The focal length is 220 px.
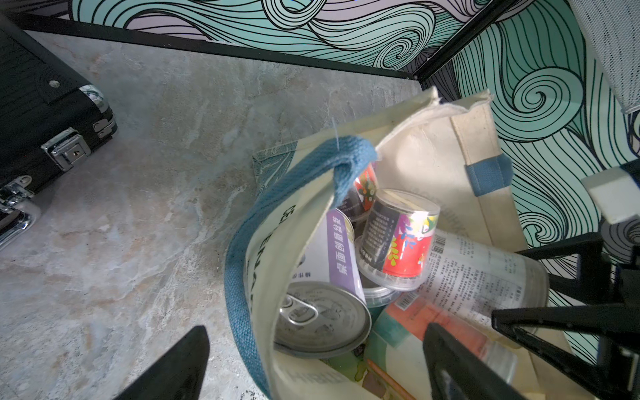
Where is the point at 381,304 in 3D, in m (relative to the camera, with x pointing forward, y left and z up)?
(0.201, -0.059, -0.084)

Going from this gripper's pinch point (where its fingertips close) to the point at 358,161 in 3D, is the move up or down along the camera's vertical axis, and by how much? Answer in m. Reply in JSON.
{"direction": "up", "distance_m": 0.068}

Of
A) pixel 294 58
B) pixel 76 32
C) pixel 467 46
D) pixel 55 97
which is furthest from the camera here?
pixel 467 46

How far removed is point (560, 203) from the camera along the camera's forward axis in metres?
0.521

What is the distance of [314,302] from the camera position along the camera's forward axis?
139mm

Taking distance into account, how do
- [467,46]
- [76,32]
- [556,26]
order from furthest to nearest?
[467,46] → [556,26] → [76,32]

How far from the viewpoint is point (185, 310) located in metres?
0.235

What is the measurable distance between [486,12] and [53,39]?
78.7 centimetres

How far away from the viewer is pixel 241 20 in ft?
1.154

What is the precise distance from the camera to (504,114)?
56.0cm

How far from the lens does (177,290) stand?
0.776ft

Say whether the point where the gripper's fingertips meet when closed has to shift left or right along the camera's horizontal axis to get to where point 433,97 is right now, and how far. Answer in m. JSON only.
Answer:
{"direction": "right", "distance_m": 0.071}

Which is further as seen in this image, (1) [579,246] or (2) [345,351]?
(1) [579,246]

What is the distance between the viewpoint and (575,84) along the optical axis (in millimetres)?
461

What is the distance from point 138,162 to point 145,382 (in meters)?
0.257

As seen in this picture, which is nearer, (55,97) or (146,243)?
(55,97)

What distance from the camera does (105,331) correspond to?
203 mm

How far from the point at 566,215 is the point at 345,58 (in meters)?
0.613

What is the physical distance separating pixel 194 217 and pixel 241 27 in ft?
0.976

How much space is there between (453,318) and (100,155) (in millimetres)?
369

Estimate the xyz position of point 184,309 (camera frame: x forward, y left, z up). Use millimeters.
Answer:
(235, 137, -103)

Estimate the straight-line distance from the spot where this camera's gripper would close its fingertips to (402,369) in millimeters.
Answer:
120

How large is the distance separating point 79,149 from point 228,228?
0.149 meters

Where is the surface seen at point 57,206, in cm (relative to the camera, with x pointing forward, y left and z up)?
(20.9, 24.2, -0.2)

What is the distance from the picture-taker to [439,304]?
0.216m

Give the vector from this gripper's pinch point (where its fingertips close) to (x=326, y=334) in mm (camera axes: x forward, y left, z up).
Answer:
(56, -7, -32)

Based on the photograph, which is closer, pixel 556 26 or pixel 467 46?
pixel 556 26
